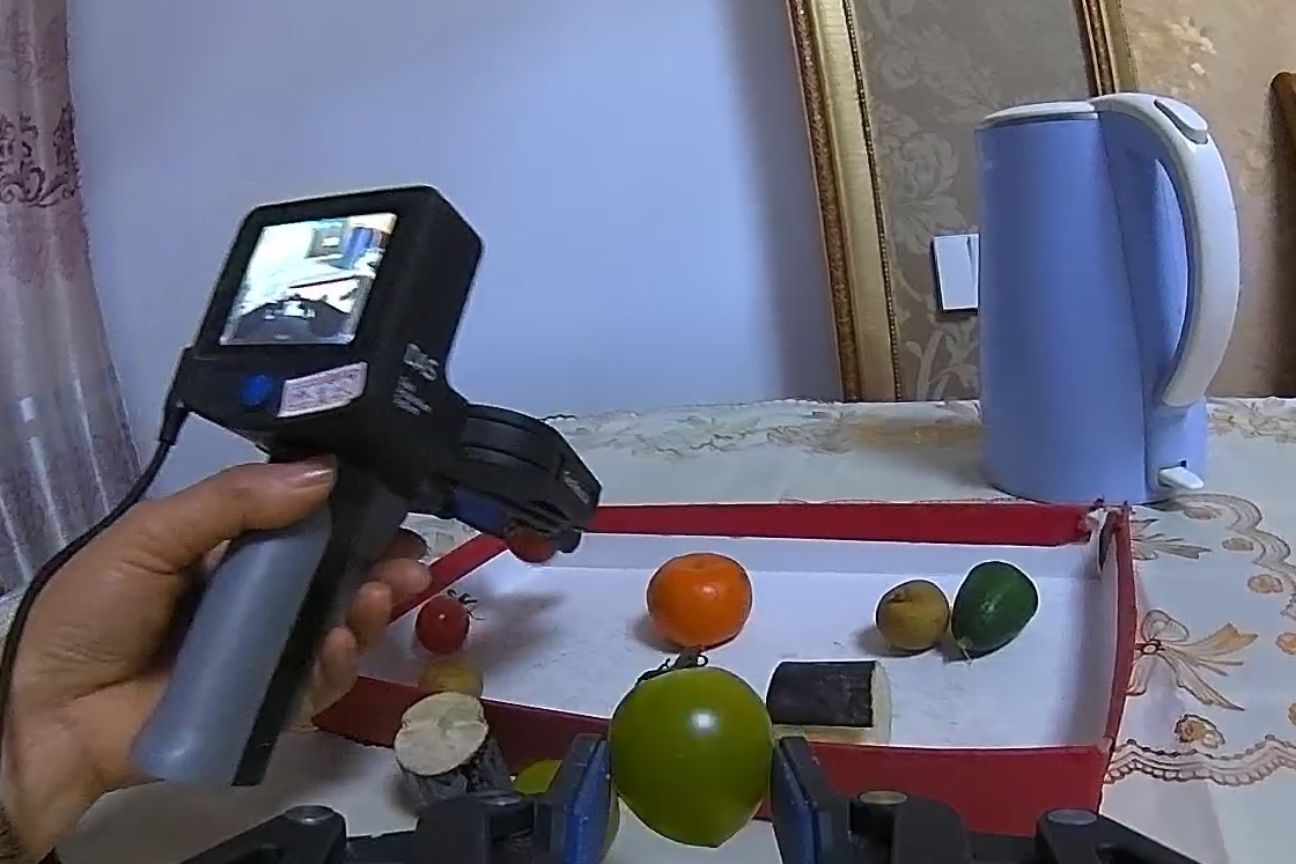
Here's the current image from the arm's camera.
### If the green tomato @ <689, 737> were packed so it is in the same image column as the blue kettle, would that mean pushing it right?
yes

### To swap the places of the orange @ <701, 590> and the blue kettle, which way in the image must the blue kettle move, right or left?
left

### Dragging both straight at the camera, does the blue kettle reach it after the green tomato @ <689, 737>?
yes

